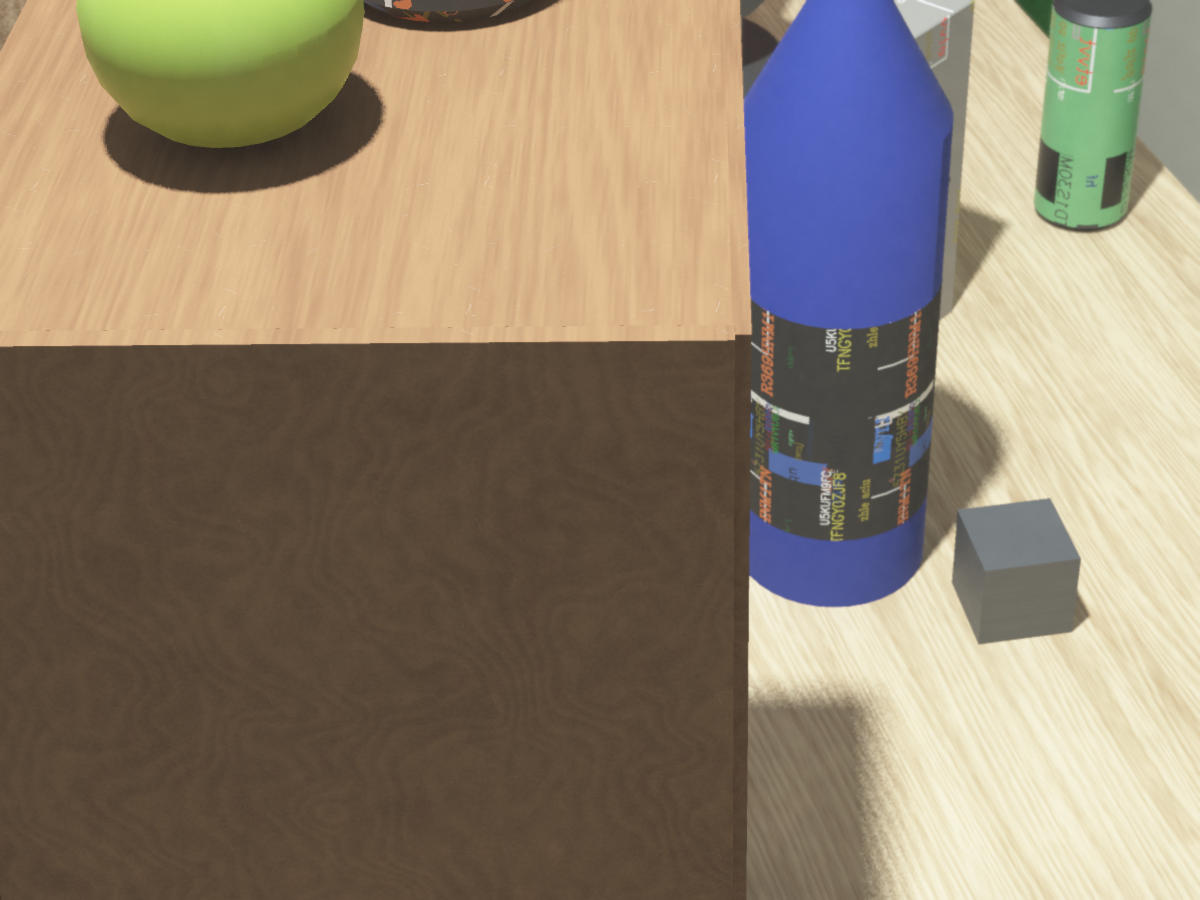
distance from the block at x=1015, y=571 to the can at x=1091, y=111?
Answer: Approx. 35.2 cm.
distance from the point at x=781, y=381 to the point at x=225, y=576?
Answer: Approx. 49.3 cm.
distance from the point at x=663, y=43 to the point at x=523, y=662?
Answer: Approx. 16.4 cm.
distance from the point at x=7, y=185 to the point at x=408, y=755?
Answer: Approx. 16.4 cm.
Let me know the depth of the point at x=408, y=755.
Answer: Approx. 54.3 cm.
